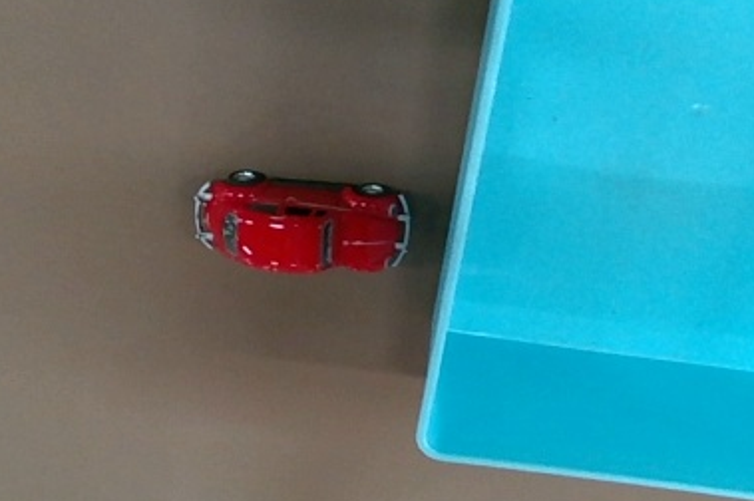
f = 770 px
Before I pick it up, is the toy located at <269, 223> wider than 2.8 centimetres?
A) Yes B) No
A
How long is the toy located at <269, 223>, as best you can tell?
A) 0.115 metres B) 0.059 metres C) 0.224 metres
A
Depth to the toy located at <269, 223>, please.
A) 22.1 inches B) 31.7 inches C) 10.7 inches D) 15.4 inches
D
